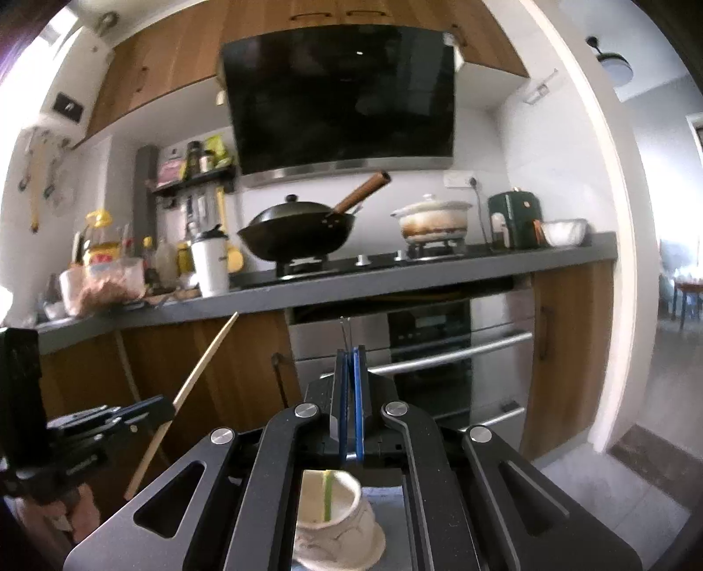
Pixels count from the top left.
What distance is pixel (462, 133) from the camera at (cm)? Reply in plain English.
The estimated depth of pixel (462, 133) from the camera is 109.1 cm.
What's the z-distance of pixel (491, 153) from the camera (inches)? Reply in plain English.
Pixel (491, 153) sits 43.5 in from the camera.
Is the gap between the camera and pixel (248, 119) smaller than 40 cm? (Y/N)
N
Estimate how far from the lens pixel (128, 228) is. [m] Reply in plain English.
Measured from the camera, pixel (128, 228) is 0.893 m away.
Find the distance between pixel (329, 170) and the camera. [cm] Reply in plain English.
Pixel (329, 170) appears at a camera distance of 101.7 cm.
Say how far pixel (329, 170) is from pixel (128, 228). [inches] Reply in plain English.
From pixel (329, 170) to pixel (128, 228) it is 37.4 in.
